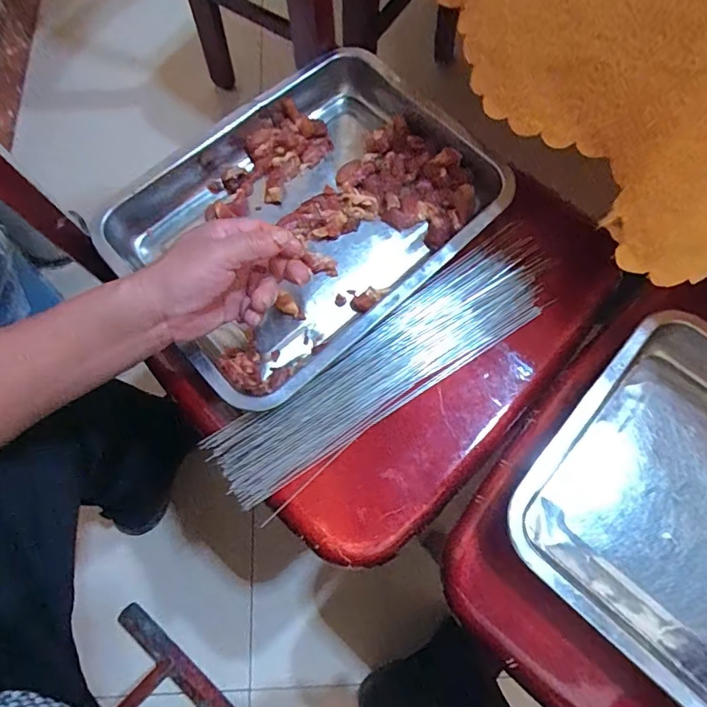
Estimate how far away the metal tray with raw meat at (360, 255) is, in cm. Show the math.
Opposite edges: (181, 351), (456, 122)
Physical span ≈ 35.4 cm
Apparent span = sqrt((456 - 181)^2 + (351 - 122)^2) = 358 px
Focal length ≈ 490 px
Distance from the camera = focal length * physical span / apparent span = 490 * 35.4 / 358 = 48.5 cm
